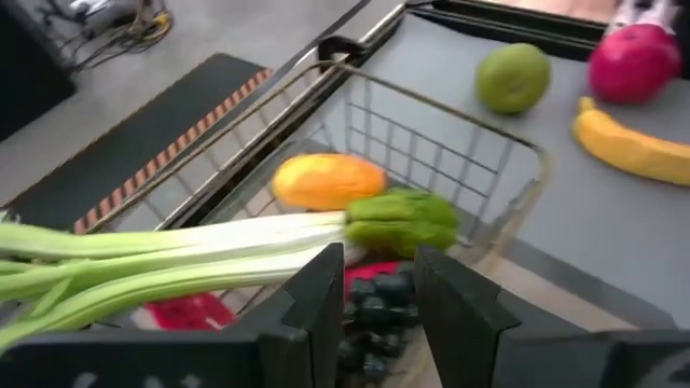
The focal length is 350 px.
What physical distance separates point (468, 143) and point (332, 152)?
0.16 m

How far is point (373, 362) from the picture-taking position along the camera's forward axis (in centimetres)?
21.0

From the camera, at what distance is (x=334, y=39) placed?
507mm

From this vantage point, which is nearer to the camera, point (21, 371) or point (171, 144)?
point (21, 371)

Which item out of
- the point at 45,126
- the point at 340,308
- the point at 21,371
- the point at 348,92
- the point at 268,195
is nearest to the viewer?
the point at 21,371

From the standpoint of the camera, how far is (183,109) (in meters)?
1.87

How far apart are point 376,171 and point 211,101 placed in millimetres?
1784

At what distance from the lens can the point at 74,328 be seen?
7.52 inches

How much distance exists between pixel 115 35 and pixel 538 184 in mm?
3096

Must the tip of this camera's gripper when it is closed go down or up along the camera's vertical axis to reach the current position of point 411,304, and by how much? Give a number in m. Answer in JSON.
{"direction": "down", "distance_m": 0.051}

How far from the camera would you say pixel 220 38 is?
7.417 ft

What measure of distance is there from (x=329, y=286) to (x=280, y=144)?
380mm

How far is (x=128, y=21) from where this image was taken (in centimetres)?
254.1

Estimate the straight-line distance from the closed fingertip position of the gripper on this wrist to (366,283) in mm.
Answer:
129

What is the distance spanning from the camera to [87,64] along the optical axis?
2302 millimetres

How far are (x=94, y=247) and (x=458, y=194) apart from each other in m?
0.31

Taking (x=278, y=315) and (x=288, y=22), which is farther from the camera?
(x=288, y=22)

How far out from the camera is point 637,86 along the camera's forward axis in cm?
37.5

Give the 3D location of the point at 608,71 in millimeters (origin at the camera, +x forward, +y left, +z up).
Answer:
(385, -290, 140)

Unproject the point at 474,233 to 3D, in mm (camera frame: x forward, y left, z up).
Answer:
(335, -122, -35)

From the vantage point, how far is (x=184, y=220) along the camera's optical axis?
37.0 cm

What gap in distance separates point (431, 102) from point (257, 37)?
224.1 centimetres

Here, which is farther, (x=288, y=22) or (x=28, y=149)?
(x=288, y=22)

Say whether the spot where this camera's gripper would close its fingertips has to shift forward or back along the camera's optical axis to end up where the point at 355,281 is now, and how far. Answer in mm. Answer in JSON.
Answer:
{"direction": "forward", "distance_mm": 128}

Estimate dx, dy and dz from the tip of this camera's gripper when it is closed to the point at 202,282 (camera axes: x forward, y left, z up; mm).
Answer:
(124, 108, -38)

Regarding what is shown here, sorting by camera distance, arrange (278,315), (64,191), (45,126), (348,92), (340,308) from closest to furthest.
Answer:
(278,315) → (340,308) → (348,92) → (64,191) → (45,126)

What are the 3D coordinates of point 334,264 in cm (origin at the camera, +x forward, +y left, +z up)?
(8.9, 0.3, -1.7)
